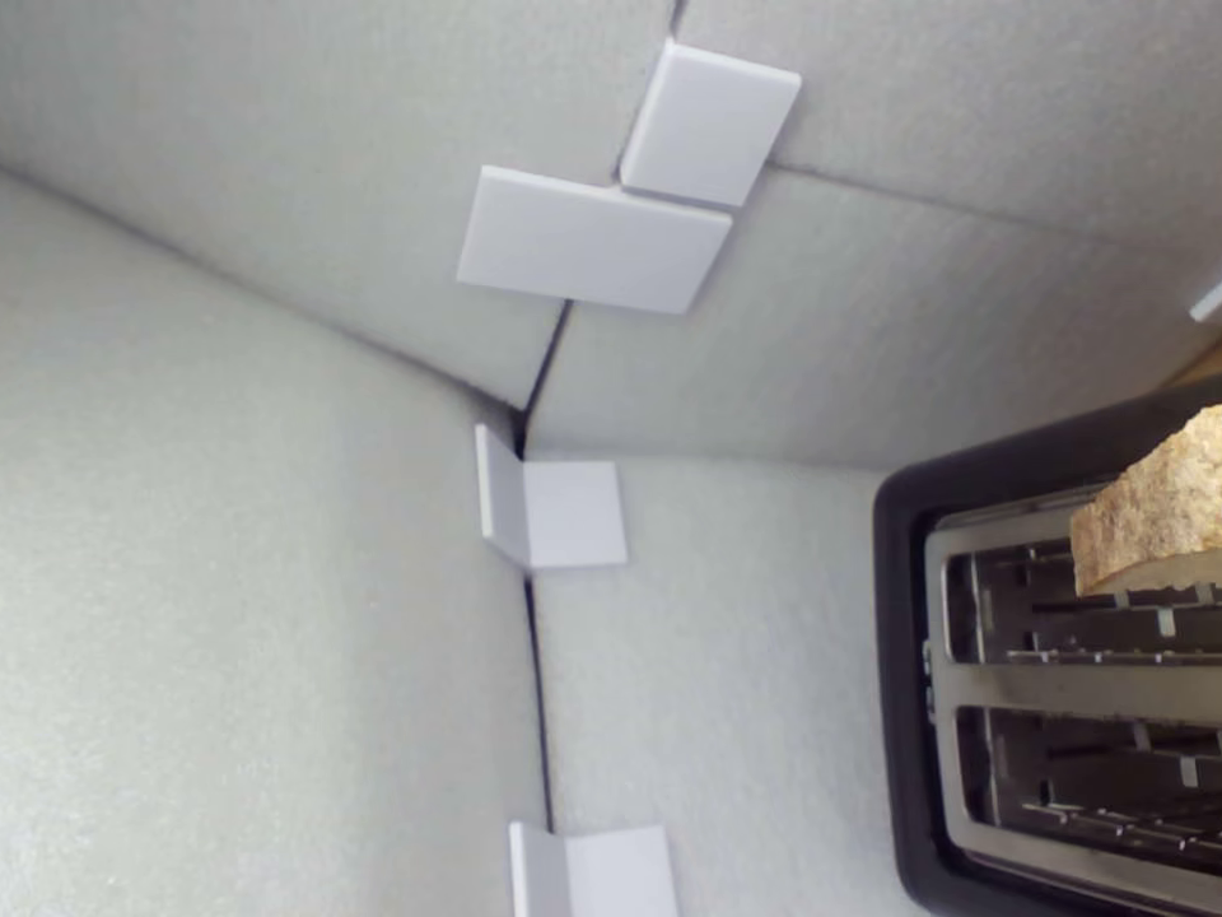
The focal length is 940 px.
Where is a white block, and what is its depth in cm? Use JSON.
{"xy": [719, 97], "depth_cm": 41.2}
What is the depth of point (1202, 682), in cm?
36.1
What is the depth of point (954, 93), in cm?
43.9
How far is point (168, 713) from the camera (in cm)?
32.8
